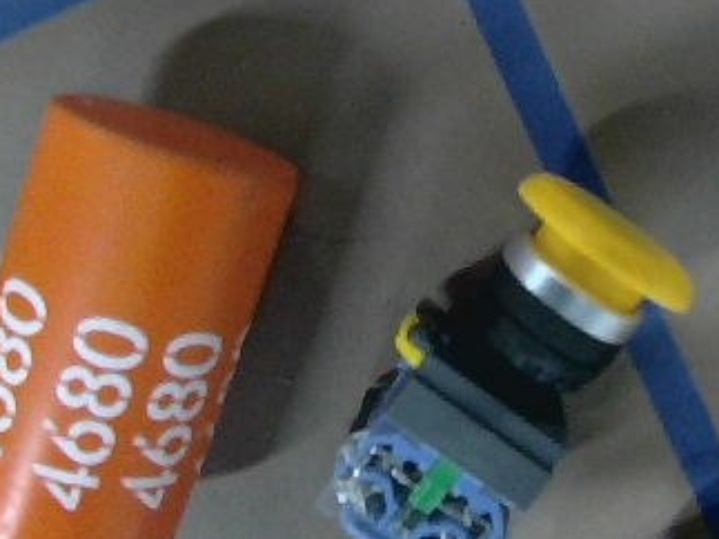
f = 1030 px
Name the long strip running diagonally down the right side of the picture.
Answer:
Blue tape
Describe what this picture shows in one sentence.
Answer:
An orange cylinder printed with white numbers and a yellow mushroom-head push button lie on a greyish-brown surface marked with blue tape.
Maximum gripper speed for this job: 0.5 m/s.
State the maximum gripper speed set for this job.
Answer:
0.5 m/s
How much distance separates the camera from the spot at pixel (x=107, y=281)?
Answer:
17.5 centimeters.
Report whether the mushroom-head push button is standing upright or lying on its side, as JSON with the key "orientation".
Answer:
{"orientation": "lying on its side"}
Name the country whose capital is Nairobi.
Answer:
Nairobi is the capital of Kenya.
